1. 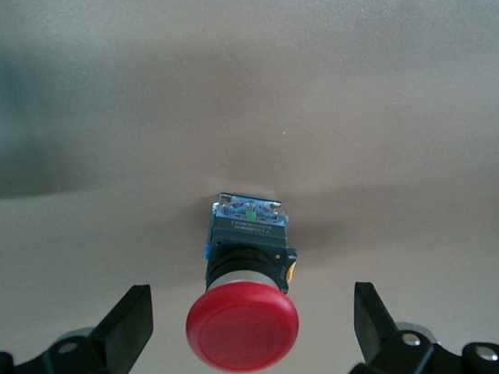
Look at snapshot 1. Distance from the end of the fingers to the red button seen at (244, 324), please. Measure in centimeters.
4.7

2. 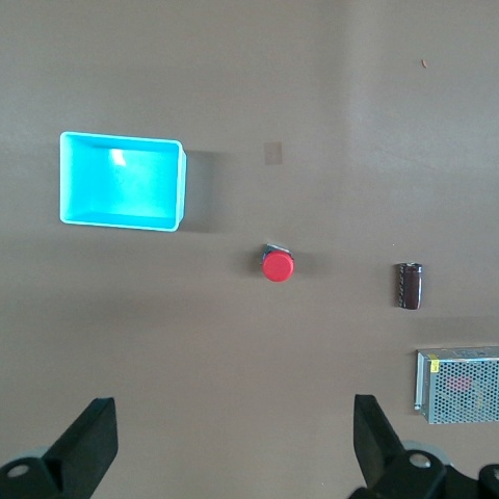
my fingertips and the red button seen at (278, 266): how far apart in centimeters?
33.8

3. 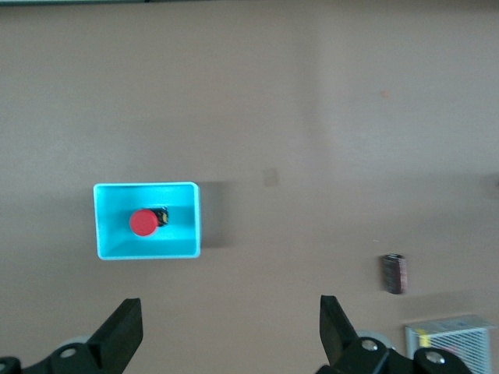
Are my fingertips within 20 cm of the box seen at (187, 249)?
No

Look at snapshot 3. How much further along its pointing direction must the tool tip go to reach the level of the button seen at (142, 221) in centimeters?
25.6

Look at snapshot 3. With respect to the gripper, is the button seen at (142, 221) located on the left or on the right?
left

